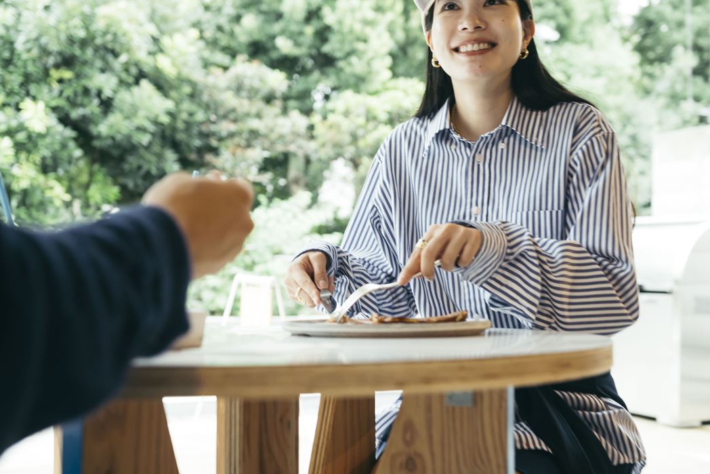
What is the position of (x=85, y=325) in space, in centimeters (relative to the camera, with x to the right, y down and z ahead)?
(-13, 4, 42)

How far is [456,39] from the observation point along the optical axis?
1.46m

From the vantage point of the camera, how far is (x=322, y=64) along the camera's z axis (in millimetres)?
8243

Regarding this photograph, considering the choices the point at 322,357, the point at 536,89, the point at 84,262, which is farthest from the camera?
the point at 536,89

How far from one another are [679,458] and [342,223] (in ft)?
16.5

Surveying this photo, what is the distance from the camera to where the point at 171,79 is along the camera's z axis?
7.51 metres

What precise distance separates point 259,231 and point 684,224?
434 cm

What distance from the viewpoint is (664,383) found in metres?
4.25

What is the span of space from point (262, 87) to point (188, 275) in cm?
757

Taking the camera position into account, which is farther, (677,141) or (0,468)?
(677,141)

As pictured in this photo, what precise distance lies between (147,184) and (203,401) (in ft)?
10.4

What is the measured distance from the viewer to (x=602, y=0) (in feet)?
28.6

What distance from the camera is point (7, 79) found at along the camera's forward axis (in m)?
6.91

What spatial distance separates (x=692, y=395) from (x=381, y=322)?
3658mm

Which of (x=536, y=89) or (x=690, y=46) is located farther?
(x=690, y=46)

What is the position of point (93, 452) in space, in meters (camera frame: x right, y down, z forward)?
(-0.29, 0.24, 0.93)

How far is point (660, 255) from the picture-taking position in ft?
14.4

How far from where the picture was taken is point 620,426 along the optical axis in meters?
1.23

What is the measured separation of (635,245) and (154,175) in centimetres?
457

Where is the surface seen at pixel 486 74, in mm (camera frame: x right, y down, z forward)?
(230, -283, 1457)

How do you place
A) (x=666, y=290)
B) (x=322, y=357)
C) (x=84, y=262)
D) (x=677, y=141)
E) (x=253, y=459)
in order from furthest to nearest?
(x=677, y=141) > (x=666, y=290) > (x=253, y=459) > (x=322, y=357) > (x=84, y=262)

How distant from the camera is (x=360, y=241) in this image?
1612 mm

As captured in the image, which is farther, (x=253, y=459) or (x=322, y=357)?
(x=253, y=459)
